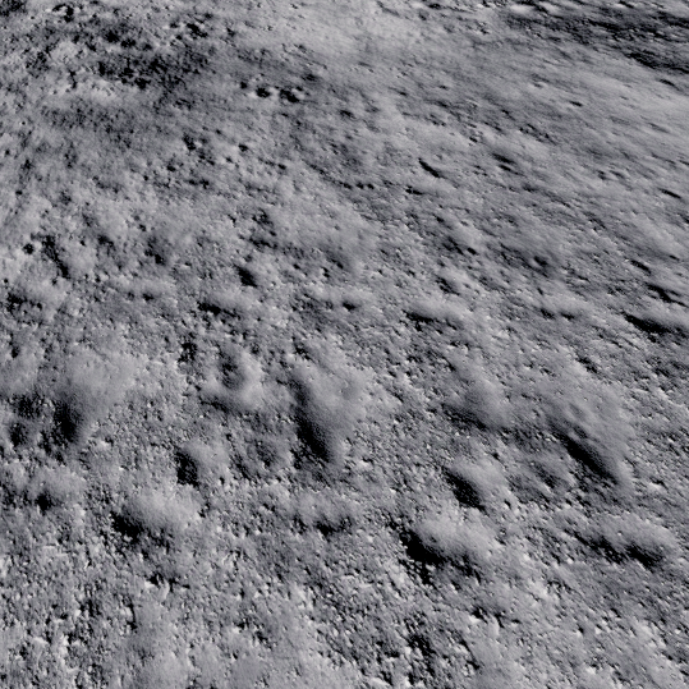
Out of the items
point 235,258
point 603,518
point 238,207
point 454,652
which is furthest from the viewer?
point 238,207

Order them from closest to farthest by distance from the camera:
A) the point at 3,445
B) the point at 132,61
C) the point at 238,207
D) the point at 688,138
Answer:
the point at 3,445, the point at 238,207, the point at 688,138, the point at 132,61

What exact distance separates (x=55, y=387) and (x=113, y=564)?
11.1 ft

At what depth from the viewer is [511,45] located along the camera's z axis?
52.2 ft

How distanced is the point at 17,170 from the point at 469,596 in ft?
48.9

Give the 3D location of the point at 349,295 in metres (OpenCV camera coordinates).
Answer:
(0.10, -0.96, 8.22)

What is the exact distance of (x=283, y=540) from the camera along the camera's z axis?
5.50 meters

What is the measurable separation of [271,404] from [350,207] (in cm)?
555

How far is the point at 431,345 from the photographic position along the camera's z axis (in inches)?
292

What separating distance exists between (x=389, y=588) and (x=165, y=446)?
12.8ft

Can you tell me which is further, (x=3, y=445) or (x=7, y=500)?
(x=3, y=445)

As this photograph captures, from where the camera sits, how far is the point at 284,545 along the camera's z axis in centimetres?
546

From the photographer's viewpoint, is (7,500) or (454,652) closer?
(454,652)

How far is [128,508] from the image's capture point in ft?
19.0

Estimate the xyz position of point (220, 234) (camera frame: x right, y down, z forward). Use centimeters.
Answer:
(-288, -254, 951)

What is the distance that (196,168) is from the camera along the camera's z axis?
11292mm

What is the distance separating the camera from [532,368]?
278 inches

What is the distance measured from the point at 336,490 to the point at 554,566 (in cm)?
297

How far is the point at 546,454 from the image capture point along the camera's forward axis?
6.14 meters

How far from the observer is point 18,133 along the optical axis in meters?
12.8

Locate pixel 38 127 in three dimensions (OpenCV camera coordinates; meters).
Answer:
(-9.76, -6.92, 13.05)

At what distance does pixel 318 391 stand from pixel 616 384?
495cm

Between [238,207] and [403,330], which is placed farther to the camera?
[238,207]
